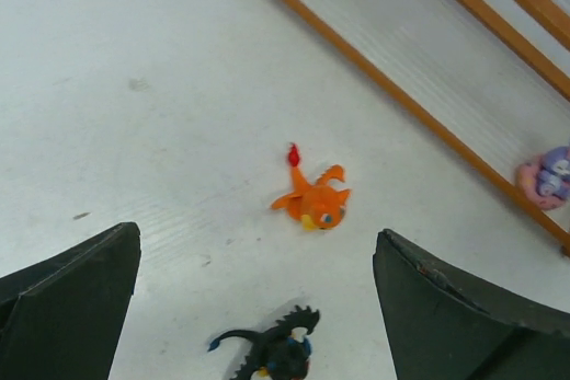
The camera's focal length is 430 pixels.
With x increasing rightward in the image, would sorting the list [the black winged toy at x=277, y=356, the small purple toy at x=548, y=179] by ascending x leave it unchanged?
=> yes
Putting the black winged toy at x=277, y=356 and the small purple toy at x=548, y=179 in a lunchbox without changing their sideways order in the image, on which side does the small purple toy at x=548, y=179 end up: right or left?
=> right
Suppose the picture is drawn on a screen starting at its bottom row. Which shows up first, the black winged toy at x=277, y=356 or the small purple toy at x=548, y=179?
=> the black winged toy
